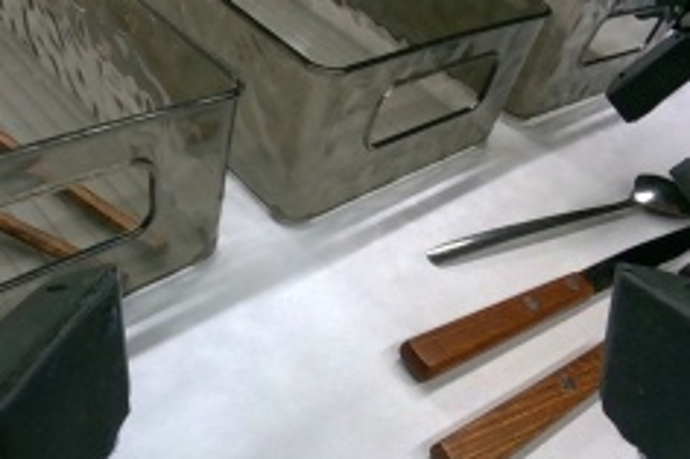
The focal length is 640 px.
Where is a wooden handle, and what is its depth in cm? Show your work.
Position in the image: (507, 428)
Endpoints: (511, 396), (536, 435)
Apparent size = √((536 − 511)² + (435 − 396)²) = 46 px
Real size ≈ 1.5 cm
Depth = focal length × real size ÷ apparent size = 640 × 1.5 ÷ 46 = 20.9 cm
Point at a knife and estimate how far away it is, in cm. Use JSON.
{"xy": [469, 334], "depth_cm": 23.5}
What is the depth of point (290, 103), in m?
0.234
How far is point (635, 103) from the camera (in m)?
0.300
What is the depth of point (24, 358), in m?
0.070
